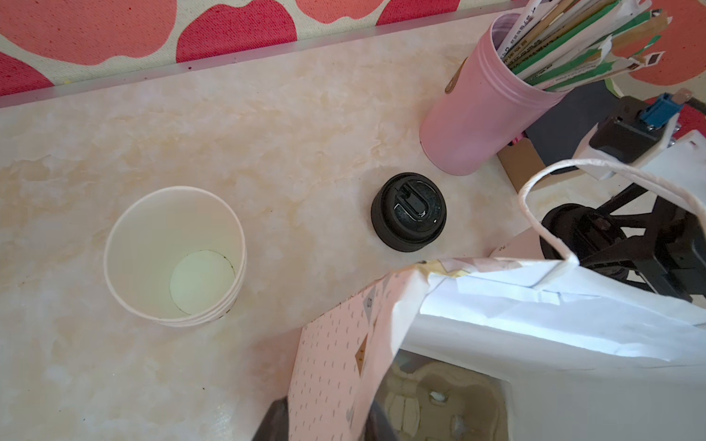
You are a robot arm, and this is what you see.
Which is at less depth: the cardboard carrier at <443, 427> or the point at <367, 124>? The cardboard carrier at <443, 427>.
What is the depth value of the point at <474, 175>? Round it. 49 centimeters.
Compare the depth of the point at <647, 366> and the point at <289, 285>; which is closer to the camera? The point at <647, 366>.
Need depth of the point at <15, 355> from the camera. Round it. 26 centimeters.
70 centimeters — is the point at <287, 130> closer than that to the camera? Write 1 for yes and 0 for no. 1
